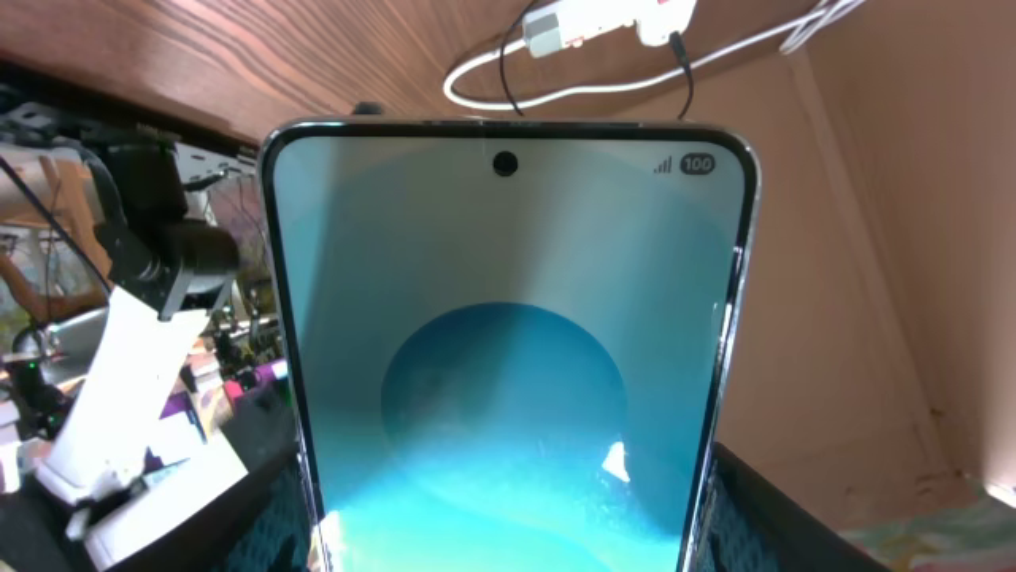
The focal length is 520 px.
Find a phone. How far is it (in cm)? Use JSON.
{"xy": [510, 256], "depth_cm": 7.7}
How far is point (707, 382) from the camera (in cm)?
8.1
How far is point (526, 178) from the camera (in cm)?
7.3
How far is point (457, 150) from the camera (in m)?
0.072
